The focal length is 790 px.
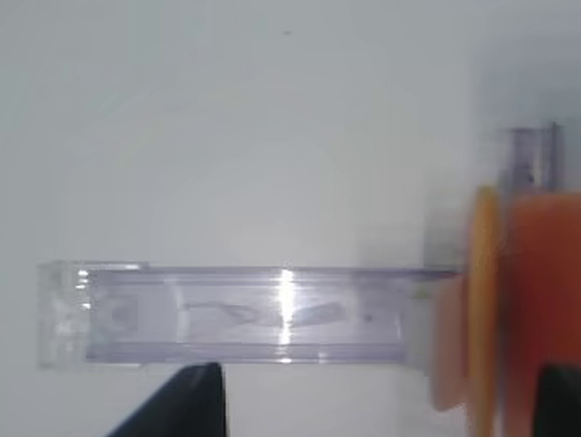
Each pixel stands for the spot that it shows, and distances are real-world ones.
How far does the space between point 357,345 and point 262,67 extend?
10.7cm

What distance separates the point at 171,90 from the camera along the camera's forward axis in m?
0.299

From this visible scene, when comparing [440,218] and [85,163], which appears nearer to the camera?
[440,218]

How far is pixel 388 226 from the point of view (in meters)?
0.284

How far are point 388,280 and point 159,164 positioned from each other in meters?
0.095

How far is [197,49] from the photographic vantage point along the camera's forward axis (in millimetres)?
296

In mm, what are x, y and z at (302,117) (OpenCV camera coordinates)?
(4, -37, 289)

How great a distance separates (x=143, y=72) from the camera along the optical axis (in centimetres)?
30.1

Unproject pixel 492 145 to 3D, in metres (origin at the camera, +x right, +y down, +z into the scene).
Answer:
(0.071, -0.026, 0.275)

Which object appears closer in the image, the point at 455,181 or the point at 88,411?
the point at 455,181

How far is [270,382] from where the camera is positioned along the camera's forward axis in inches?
11.68

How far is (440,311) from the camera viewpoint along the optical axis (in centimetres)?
23.9

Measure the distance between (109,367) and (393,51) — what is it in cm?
15.8

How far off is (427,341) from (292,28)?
0.402 feet

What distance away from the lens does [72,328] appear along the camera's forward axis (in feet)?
1.018

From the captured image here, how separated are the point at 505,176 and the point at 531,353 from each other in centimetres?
9.3

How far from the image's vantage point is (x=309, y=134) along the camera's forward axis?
0.948 feet

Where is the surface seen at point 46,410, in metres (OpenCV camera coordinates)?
(-0.091, 0.072, 0.313)

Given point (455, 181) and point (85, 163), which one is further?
point (85, 163)

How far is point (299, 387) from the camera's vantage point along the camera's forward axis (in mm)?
295

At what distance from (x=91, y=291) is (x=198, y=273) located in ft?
0.136
